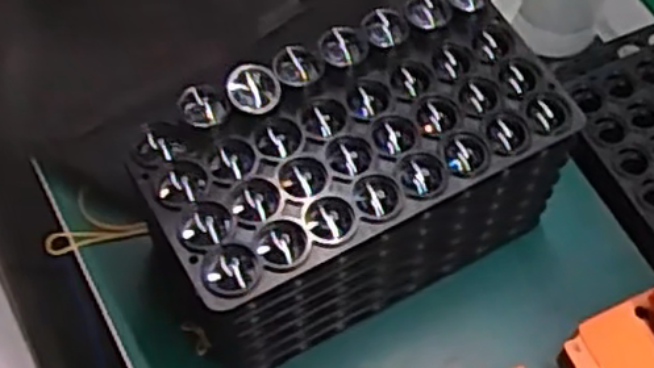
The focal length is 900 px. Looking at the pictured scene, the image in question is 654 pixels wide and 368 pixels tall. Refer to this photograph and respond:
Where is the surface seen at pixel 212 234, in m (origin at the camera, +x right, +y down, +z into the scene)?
(-0.048, 0.022, 0.390)

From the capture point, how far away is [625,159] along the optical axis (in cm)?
50.1

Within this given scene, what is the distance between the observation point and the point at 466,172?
406 mm

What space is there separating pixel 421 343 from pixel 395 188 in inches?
4.68

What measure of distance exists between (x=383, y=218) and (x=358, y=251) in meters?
0.018

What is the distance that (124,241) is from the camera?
1.636ft

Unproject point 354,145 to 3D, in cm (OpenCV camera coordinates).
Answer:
(1.3, -1.8, 41.3)

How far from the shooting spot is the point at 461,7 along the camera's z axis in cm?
43.9

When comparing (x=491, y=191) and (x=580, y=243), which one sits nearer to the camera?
(x=491, y=191)

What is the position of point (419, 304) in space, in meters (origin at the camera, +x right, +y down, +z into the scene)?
(0.051, 0.066, 0.491)

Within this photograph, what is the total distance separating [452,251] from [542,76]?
0.106 meters

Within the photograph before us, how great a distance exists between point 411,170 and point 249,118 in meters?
0.076

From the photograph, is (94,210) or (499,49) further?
(94,210)

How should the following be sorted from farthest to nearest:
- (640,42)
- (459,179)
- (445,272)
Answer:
(640,42) → (445,272) → (459,179)

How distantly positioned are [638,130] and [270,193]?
0.774ft

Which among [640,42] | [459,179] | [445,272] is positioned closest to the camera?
[459,179]

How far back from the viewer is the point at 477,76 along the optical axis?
43.1cm

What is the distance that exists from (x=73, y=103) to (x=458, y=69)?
0.225 m

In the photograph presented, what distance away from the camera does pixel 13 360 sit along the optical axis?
0.693m

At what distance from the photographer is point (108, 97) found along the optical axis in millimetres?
516

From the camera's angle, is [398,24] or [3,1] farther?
[3,1]

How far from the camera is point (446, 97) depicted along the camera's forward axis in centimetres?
42.5

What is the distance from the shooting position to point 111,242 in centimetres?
50.0
